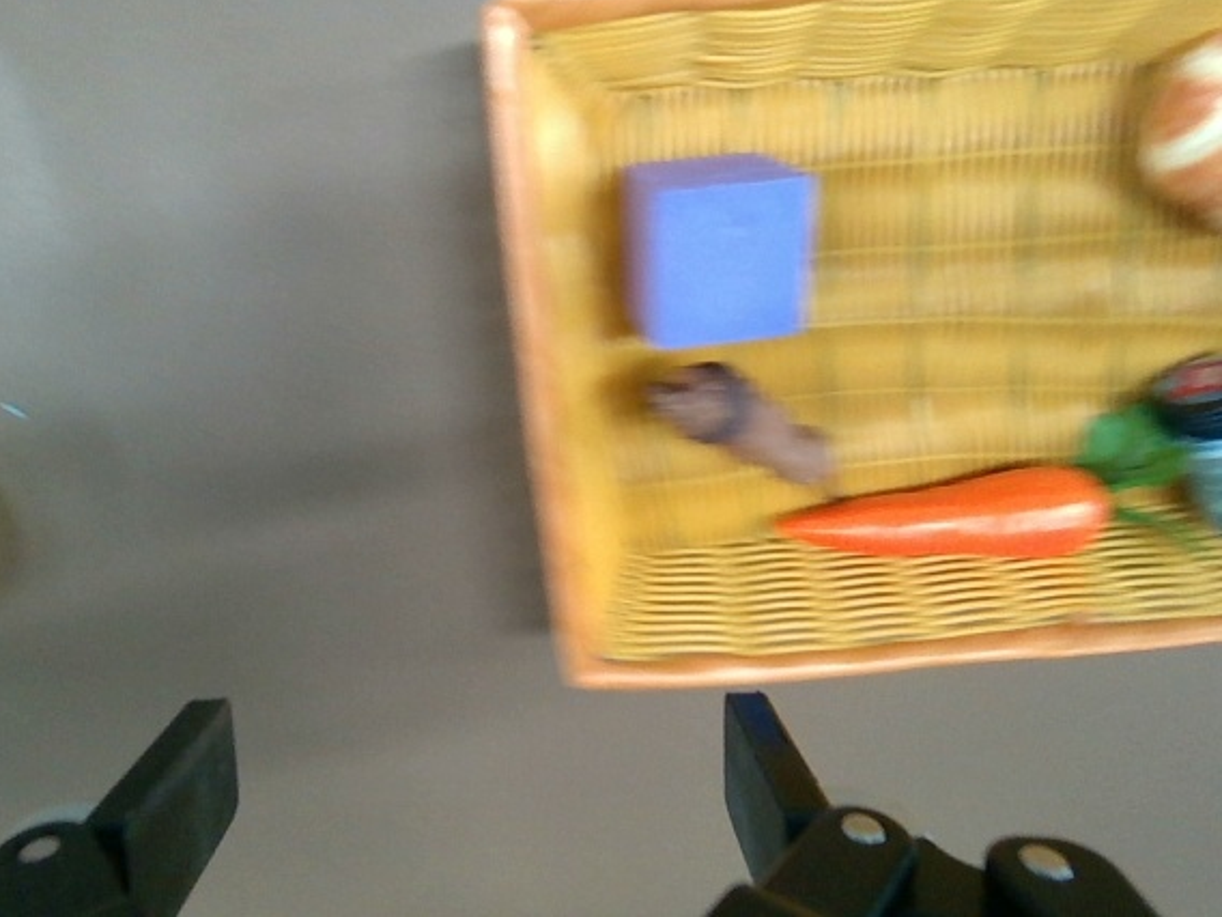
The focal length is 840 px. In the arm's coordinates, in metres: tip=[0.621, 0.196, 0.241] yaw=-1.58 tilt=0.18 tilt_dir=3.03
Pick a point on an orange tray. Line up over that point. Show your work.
Orange tray: pixel (556, 530)
Going straight down, the gripper lands at: (518, 381)
Error right in the picture ≈ 0.016 m
Error up in the picture ≈ -0.044 m
Picture right, in the arm's axes = (cos(yaw), sin(yaw)) = (cos(-1.58), sin(-1.58)) = (-0.009, -1.000)
Picture up, in the arm's axes = (-sin(yaw), cos(yaw)) = (1.000, -0.009)
Move = error right × picture right + error up × picture up = 0.016 × (-0.009, -1.000) + (-0.044) × (1.000, -0.009) = (-0.044, -0.016) m
New position = tip + move = (0.621, 0.196) + (-0.044, -0.016) = (0.577, 0.180) m
Length of the move = √((-0.044)² + (-0.016)²) = 0.047 m
Lined up to begin with (within 0.02 m)? 0.047 ≥ 0.02, so no
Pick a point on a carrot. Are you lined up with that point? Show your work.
Carrot: pixel (943, 517)
Going straight down, the gripper lands at: (518, 381)
Error right in the picture ≈ 0.198 m
Error up in the picture ≈ -0.061 m
Picture right, in the arm's axes = (cos(yaw), sin(yaw)) = (cos(-1.58), sin(-1.58)) = (-0.009, -1.000)
Picture up, in the arm's axes = (-sin(yaw), cos(yaw)) = (1.000, -0.009)
Move = error right × picture right + error up × picture up = 0.198 × (-0.009, -1.000) + (-0.061) × (1.000, -0.009) = (-0.063, -0.197) m
New position = tip + move = (0.621, 0.196) + (-0.063, -0.197) = (0.558, -0.001) m
Length of the move = √((-0.063)² + (-0.197)²) = 0.207 m
Lined up (within 0.02 m)? 0.207 ≥ 0.02, so no
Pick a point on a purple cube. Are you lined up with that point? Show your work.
Purple cube: pixel (719, 248)
Going straight down, the gripper lands at: (518, 381)
Error right in the picture ≈ 0.078 m
Error up in the picture ≈ 0.069 m
Picture right, in the arm's axes = (cos(yaw), sin(yaw)) = (cos(-1.58), sin(-1.58)) = (-0.009, -1.000)
Picture up, in the arm's axes = (-sin(yaw), cos(yaw)) = (1.000, -0.009)
Move = error right × picture right + error up × picture up = 0.078 × (-0.009, -1.000) + 0.069 × (1.000, -0.009) = (0.068, -0.079) m
New position = tip + move = (0.621, 0.196) + (0.068, -0.079) = (0.689, 0.117) m
Length of the move = √(0.068² + (-0.079)²) = 0.104 m
Lined up (within 0.02 m)? 0.104 ≥ 0.02, so no
